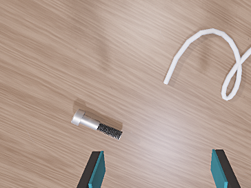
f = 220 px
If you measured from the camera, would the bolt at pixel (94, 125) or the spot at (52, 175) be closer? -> the bolt at pixel (94, 125)
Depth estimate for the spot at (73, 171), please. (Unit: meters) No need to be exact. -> about 0.21 meters
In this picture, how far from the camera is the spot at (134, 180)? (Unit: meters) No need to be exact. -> about 0.21 meters
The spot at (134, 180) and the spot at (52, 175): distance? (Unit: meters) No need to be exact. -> about 0.08 meters
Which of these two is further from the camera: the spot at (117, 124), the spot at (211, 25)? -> the spot at (117, 124)
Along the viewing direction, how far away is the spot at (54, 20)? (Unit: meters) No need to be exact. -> about 0.16 meters
